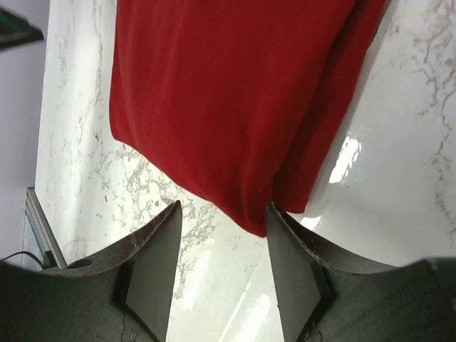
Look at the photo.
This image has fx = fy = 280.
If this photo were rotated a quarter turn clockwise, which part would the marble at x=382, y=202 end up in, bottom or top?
bottom
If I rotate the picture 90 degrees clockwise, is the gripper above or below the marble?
above
